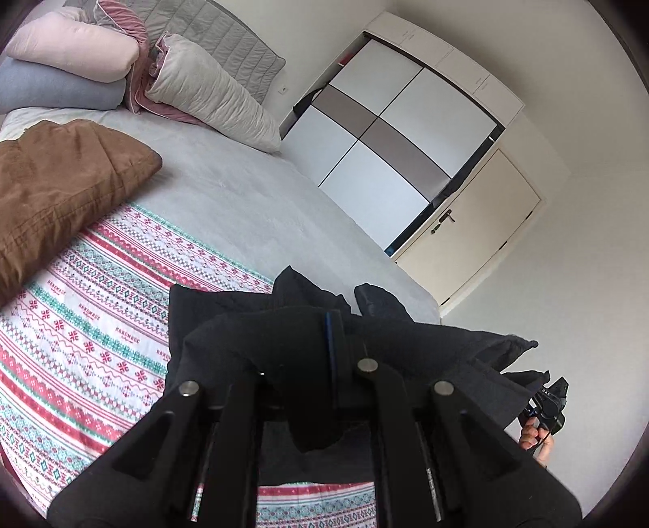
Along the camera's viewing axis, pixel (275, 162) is 156.5 centimetres out.
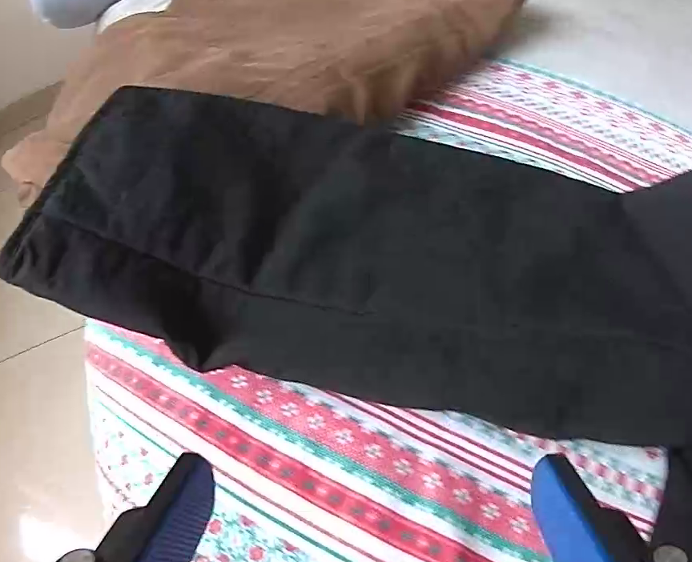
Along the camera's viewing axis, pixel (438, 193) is 28.4 centimetres out.
